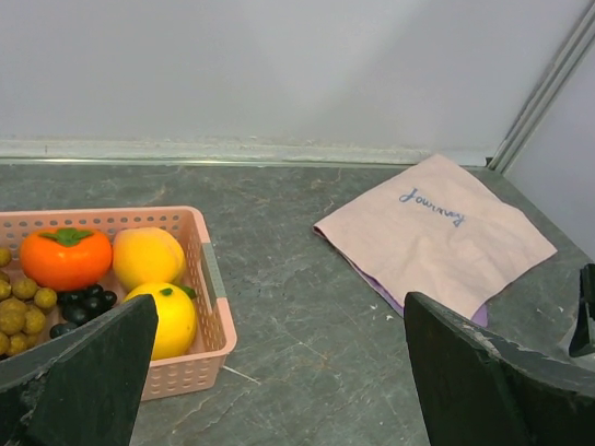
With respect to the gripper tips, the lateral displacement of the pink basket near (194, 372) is eight centimetres left.
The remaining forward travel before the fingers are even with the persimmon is eighteen centimetres.
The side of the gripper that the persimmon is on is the left.
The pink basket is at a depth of forty centimetres.
